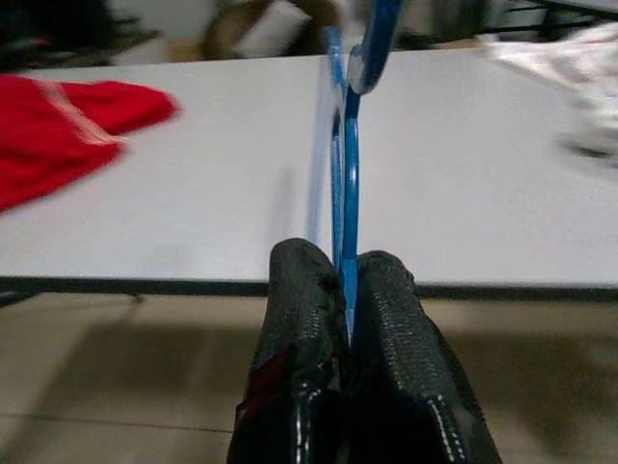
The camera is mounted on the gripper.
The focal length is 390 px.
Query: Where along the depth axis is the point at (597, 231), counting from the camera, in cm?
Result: 25 centimetres
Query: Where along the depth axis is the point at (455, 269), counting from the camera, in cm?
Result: 24 centimetres
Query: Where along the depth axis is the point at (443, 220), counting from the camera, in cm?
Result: 27 centimetres
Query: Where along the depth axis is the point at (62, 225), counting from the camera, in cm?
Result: 32 centimetres
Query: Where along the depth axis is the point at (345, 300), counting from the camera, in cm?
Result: 8 centimetres
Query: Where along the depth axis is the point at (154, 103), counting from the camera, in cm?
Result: 48 centimetres
